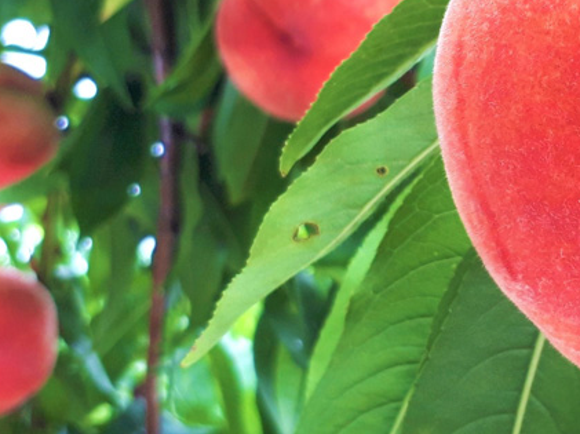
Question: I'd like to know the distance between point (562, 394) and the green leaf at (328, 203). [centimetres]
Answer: About 4.8 cm.

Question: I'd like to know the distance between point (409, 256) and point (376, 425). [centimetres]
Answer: About 2.9 cm.

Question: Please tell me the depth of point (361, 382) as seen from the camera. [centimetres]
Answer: Maybe 31.4 cm.

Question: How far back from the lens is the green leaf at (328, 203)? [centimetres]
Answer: About 29.0 cm.

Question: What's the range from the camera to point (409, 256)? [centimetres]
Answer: Its depth is about 30.9 cm.

